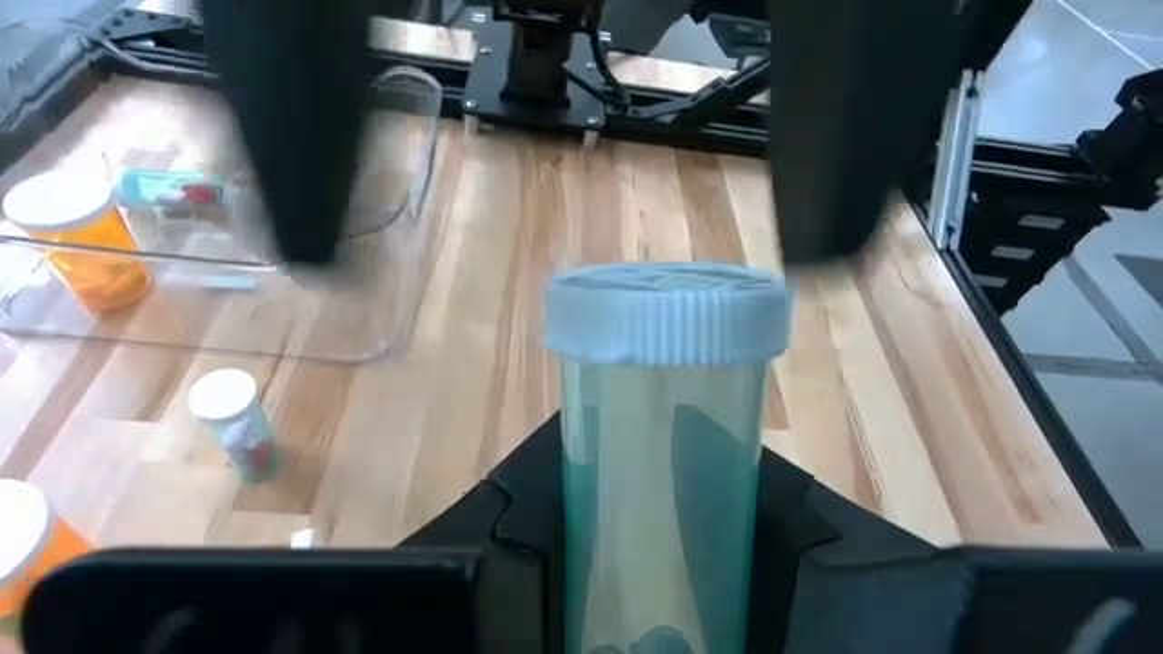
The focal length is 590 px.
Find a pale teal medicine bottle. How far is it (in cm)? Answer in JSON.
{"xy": [664, 329], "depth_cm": 6.5}
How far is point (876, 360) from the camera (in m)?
0.413
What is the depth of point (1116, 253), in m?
2.112
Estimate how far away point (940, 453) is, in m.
0.367
